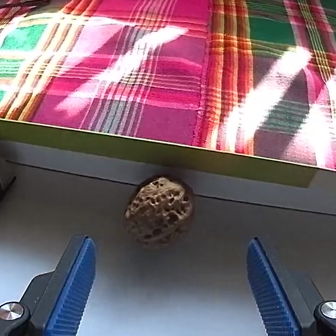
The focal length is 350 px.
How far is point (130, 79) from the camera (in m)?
0.218
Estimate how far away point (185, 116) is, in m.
0.198
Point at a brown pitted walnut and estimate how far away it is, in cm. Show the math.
Location: (160, 212)
Endpoints: (136, 241), (182, 182)
Apparent size = √((182 - 136)² + (241 - 182)²) = 75 px
Actual size ≈ 3.0 cm
Depth = focal length · actual size / apparent size = 350 · 3.0 / 75 = 14.0 cm
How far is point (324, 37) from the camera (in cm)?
25.6
